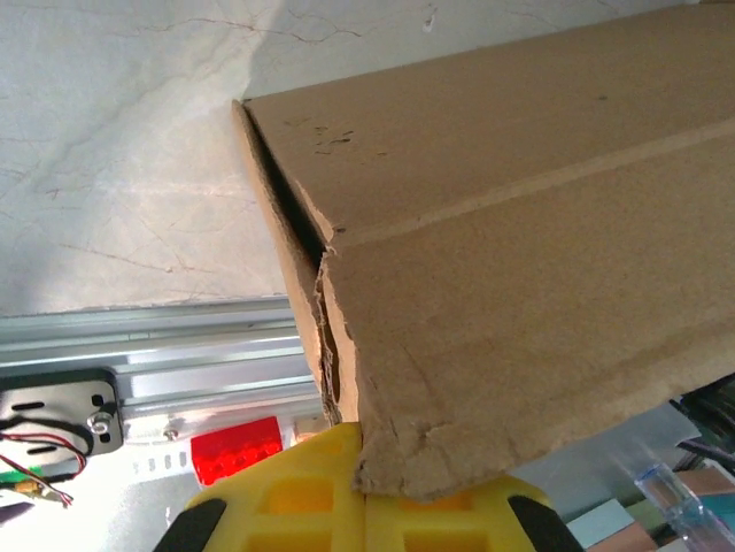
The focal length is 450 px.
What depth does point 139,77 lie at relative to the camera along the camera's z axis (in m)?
0.196

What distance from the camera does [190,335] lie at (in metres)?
0.283

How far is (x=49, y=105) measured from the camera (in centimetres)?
19.1

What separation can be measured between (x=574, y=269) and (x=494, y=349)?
1.29 inches

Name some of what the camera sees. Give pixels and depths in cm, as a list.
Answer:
- red brick (236,451): 32.6 cm
- box (517,230): 11.8 cm

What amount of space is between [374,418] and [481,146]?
0.110 m

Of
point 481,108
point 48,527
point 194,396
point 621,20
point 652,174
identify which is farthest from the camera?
point 48,527

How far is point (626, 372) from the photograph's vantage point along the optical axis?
0.273ft

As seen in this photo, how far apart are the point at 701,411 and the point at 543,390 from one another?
429 mm

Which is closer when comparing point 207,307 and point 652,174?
point 652,174

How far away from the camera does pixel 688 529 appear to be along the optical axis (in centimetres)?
65.6

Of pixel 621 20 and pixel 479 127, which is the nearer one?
pixel 479 127

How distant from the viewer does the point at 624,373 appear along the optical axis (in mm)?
83

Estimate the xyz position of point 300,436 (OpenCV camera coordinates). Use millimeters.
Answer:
(-48, 125, 354)

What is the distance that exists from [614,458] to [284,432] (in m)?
0.532

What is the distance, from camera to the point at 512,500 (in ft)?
0.202

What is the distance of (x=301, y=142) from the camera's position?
0.174 metres

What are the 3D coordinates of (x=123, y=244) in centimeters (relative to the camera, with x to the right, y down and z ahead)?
(-12.5, -1.7, 23.5)
